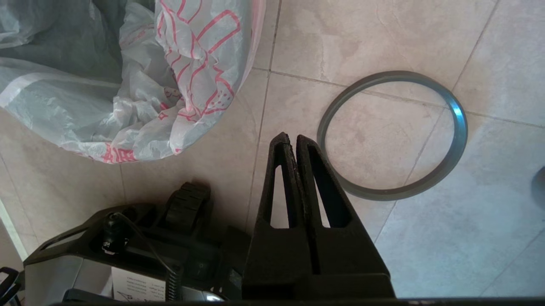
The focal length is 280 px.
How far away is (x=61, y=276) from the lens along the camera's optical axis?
42.5 centimetres

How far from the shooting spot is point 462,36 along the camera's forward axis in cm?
40.1

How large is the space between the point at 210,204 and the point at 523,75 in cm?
59.8

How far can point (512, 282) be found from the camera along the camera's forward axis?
617 mm

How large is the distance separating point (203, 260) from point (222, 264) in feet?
0.099

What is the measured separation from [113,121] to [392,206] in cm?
53.1

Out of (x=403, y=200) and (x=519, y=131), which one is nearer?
(x=519, y=131)

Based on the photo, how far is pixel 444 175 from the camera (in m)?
0.497

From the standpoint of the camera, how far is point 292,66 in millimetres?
458

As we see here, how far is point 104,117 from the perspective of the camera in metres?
0.252

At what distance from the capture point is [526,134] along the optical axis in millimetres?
461

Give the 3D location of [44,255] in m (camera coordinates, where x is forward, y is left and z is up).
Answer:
(0.433, 0.364, -0.161)

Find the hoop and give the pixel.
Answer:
(394,136)

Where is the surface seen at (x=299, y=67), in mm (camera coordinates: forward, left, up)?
(458, -42, 144)

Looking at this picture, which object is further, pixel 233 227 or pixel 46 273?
pixel 233 227

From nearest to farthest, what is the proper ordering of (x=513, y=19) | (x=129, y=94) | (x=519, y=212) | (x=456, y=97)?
1. (x=129, y=94)
2. (x=513, y=19)
3. (x=456, y=97)
4. (x=519, y=212)

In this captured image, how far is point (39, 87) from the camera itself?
236 millimetres

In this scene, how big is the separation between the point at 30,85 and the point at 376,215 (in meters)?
0.592
